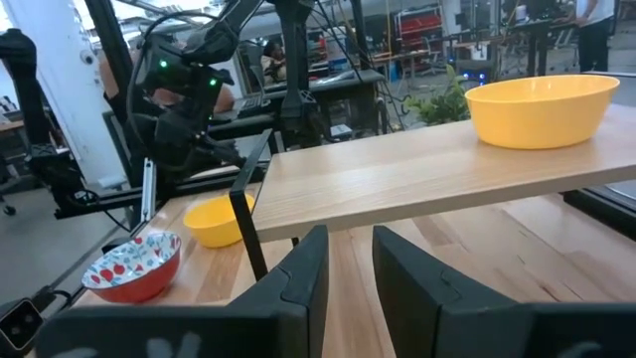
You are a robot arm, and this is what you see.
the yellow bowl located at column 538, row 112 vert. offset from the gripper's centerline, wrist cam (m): up 0.015
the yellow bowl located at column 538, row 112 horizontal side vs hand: right
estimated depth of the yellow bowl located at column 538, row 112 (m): 0.264
